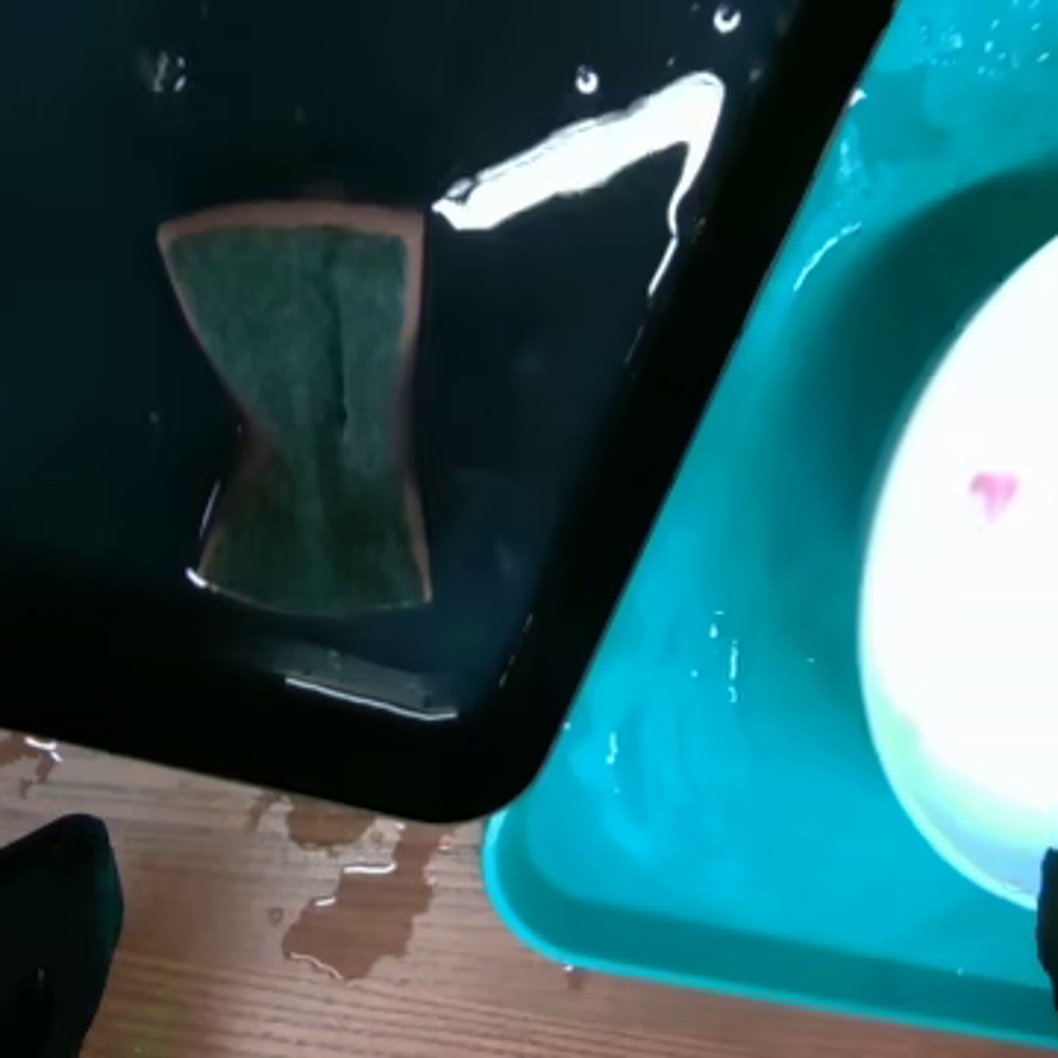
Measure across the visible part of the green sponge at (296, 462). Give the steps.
True span ~ 9.0 cm
Endpoints: (290, 203), (300, 611)
Span in the image = sqrt((300 - 290)**2 + (611 - 203)**2) = 408 px
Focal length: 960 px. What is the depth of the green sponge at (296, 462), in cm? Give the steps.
Depth = focal length * true span / span in the image = 960 * 9.0 / 408 = 21.2 cm
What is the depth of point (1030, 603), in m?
0.270
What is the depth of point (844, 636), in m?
0.282
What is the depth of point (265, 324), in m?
0.199
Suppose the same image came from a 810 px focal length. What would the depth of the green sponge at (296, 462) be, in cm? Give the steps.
Depth = focal length * true span / span in the image = 810 * 9.0 / 408 = 17.9 cm
